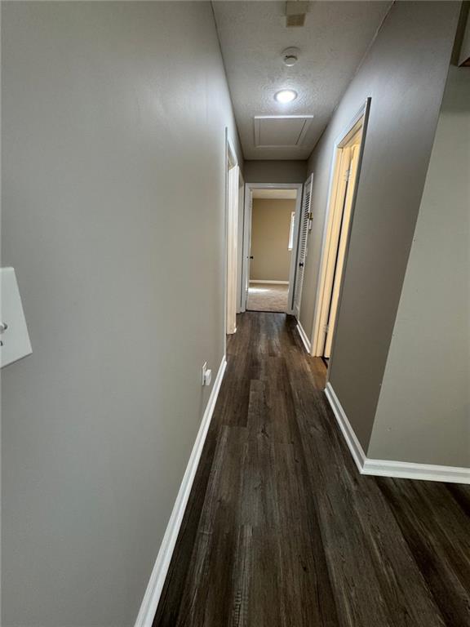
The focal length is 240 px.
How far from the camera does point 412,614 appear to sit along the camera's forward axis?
878 millimetres

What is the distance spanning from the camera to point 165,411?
930 mm

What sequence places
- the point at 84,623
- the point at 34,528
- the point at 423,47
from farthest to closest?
the point at 423,47, the point at 84,623, the point at 34,528

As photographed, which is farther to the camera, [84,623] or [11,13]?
[84,623]

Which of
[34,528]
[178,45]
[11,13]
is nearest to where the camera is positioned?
[11,13]

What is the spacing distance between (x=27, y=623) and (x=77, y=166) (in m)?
0.76

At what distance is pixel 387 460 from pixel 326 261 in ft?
5.88

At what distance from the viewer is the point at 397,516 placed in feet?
3.93

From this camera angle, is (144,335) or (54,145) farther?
(144,335)

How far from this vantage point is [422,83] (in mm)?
1067

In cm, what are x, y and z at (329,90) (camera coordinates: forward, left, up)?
(202, -78, 184)

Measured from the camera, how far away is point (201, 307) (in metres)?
1.41

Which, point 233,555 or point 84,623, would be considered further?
point 233,555

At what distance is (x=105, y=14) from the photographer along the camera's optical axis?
48cm

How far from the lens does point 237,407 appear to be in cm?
195

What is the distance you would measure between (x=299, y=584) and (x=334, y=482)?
0.53 m

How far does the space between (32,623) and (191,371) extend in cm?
90

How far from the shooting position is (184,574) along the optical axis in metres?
0.96

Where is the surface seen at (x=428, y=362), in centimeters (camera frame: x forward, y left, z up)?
(124, -98, -25)

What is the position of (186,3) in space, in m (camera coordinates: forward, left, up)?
(0.93, 0.18, 1.18)

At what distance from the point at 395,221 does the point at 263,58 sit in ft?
4.95

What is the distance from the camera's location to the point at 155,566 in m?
0.88

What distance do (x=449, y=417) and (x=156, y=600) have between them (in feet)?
5.08
